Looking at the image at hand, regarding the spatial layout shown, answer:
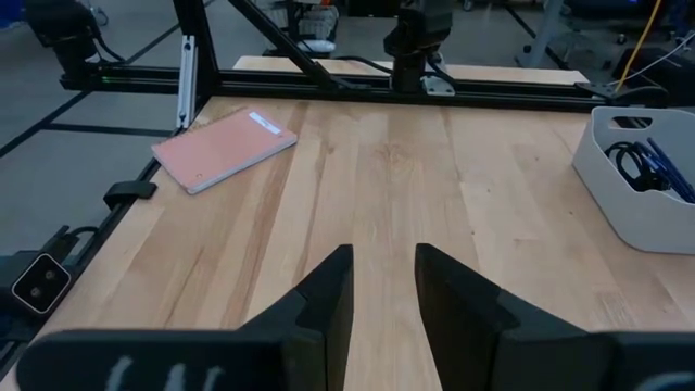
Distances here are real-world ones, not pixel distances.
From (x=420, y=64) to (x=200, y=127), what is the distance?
0.369 m

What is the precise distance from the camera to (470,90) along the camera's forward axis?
24.84 inches

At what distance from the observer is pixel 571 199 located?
447 mm

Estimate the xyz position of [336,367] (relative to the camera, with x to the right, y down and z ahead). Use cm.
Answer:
(-0.3, 3.5, 7.1)

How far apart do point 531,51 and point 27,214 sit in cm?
317.5

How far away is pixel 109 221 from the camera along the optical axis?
406 millimetres

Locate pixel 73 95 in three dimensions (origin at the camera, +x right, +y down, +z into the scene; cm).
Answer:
(-180.4, -66.6, 227.3)

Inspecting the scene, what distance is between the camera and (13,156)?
5.899 ft

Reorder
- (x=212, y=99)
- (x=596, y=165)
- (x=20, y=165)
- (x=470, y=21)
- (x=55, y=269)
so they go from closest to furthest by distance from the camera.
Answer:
1. (x=55, y=269)
2. (x=596, y=165)
3. (x=212, y=99)
4. (x=20, y=165)
5. (x=470, y=21)

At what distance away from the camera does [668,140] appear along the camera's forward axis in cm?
46.5

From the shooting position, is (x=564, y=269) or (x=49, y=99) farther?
(x=49, y=99)

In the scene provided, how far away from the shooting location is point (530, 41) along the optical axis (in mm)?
3074

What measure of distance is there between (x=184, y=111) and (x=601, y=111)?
23.81 inches

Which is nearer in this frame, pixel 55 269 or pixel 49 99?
pixel 55 269

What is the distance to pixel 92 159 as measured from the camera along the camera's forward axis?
1.798m

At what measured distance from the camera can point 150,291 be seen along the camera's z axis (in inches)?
13.37

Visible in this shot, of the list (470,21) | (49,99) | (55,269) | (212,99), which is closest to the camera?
(55,269)

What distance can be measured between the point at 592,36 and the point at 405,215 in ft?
12.355

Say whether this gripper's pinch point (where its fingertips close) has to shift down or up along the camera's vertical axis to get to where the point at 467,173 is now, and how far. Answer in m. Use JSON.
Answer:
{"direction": "up", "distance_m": 0.051}

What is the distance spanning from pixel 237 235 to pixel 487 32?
11.482 feet

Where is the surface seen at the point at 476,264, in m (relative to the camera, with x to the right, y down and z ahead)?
(0.134, 0.071, 0.371)

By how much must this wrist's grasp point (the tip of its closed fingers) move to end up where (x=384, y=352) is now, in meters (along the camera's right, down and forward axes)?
(0.020, 0.116, 0.193)

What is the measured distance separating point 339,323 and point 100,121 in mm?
2521

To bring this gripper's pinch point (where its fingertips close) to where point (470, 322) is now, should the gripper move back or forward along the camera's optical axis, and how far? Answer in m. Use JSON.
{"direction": "back", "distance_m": 0.042}

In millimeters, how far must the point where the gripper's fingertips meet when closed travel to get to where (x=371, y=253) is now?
273

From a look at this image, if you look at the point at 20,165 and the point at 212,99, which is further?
the point at 20,165

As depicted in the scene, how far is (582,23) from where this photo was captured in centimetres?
257.2
